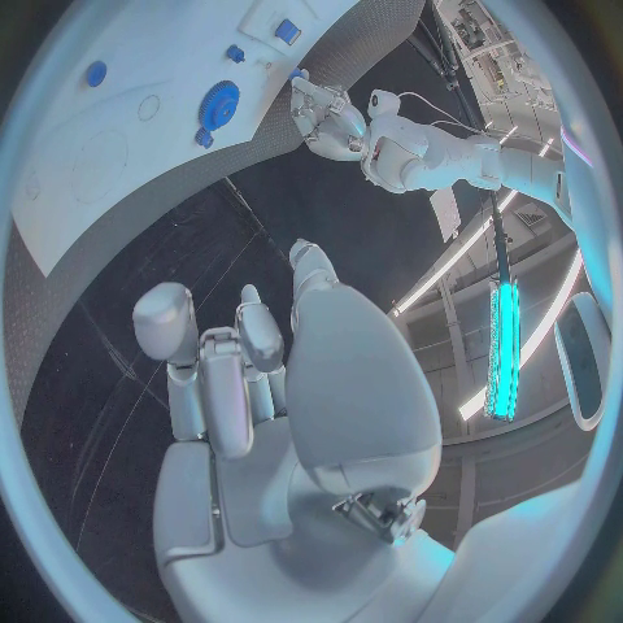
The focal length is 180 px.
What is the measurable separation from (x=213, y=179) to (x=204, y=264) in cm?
51.9

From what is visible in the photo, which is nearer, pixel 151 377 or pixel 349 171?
pixel 151 377

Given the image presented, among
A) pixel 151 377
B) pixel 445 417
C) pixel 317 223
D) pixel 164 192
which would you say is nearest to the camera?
pixel 164 192

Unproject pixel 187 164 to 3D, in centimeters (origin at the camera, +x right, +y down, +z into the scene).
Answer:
(-18.6, -18.6, 20.2)

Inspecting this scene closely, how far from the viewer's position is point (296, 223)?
1.016m

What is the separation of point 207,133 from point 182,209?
67.4 centimetres

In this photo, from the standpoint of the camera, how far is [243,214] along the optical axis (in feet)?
2.956

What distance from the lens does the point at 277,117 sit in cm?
31.1

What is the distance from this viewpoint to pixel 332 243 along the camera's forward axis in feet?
3.530

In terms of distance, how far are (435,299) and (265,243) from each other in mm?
3128

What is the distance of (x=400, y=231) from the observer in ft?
3.364

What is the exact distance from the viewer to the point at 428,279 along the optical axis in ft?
7.277

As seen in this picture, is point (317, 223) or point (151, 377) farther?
point (317, 223)

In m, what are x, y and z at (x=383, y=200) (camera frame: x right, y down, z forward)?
(0.483, -0.551, 0.942)

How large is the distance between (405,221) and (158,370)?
1.497m

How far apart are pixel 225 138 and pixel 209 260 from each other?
626mm

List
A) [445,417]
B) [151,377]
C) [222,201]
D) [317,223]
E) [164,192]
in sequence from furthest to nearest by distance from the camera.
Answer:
1. [445,417]
2. [317,223]
3. [222,201]
4. [151,377]
5. [164,192]

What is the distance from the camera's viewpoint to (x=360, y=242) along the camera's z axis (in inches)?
42.16

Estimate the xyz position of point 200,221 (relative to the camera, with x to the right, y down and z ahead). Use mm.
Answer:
(-511, -353, 723)

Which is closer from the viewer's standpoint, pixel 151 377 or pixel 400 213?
pixel 151 377

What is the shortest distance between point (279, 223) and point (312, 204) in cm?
21.6

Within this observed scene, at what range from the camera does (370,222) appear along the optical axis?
1.011 meters

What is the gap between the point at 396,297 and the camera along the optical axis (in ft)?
4.126
